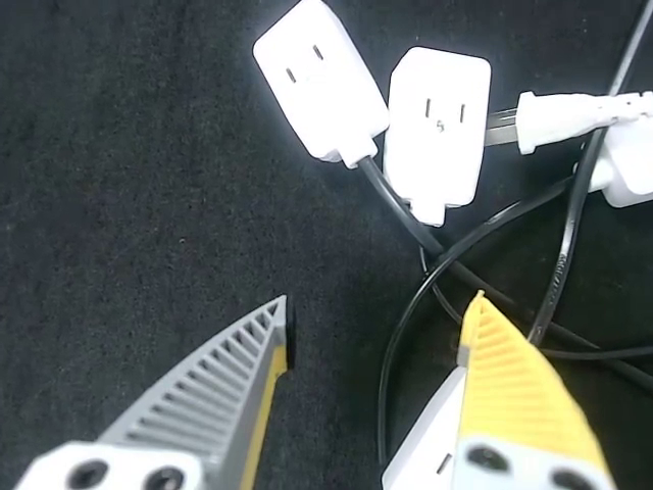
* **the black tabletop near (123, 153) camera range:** 17.1 centimeters
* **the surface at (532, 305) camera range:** 16.0 centimeters
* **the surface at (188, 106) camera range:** 17.4 centimeters
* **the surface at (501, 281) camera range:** 16.1 centimeters
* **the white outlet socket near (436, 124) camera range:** 15.0 centimeters
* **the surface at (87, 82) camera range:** 17.7 centimeters
